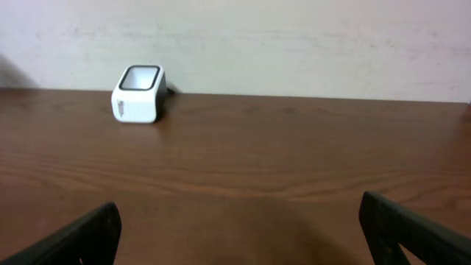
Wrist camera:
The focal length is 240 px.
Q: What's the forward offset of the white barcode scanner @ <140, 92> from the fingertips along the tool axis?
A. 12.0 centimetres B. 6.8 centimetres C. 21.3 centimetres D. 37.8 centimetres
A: D. 37.8 centimetres
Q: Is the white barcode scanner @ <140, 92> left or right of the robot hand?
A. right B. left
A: B. left
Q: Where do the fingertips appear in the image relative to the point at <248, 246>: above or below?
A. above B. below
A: A. above
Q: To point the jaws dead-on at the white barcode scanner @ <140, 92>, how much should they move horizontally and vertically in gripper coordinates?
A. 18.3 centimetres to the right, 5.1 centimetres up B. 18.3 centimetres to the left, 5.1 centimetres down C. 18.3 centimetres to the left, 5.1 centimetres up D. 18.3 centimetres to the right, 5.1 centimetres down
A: B. 18.3 centimetres to the left, 5.1 centimetres down
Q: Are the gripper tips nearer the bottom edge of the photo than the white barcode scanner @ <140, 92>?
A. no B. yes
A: B. yes
